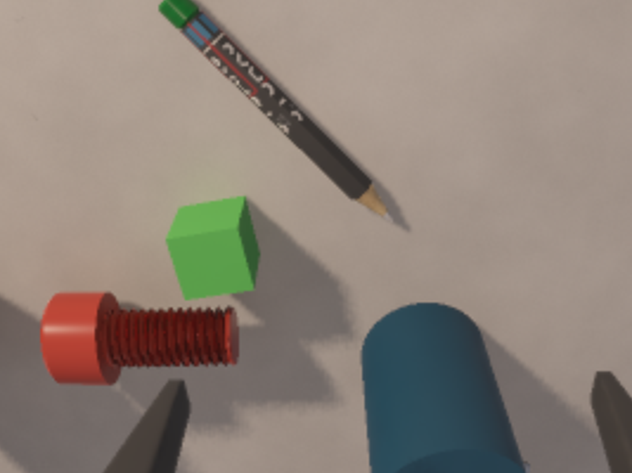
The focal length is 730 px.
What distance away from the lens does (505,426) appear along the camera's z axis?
198 millimetres

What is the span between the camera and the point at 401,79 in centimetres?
21.2

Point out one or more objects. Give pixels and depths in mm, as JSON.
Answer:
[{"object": "bolt", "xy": [129, 339], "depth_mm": 227}, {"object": "cylinder", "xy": [439, 433], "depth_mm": 187}, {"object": "pencil", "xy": [271, 100], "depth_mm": 207}, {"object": "block", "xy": [214, 249], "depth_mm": 212}]

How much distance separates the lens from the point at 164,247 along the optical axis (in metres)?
0.238

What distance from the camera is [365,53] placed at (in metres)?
0.209

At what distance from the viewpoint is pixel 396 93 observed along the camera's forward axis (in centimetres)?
21.4

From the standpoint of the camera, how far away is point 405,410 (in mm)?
201

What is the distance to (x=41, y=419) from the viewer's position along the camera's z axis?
0.274 meters

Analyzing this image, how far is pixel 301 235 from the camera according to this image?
0.235m
